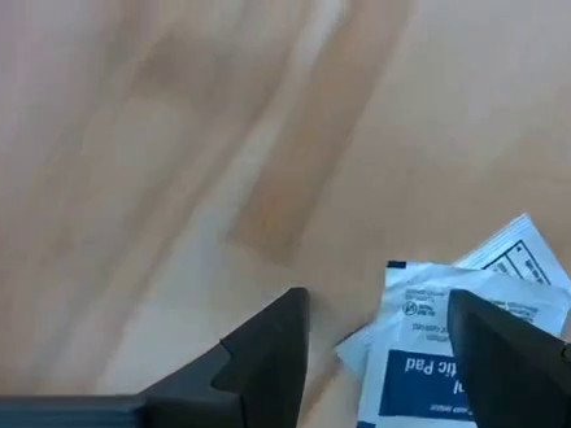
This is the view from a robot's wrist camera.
**Move the jaws to point at the small white packet near (414, 402): how far each way?**
About 0.4 inches to the right and 1.3 inches down.

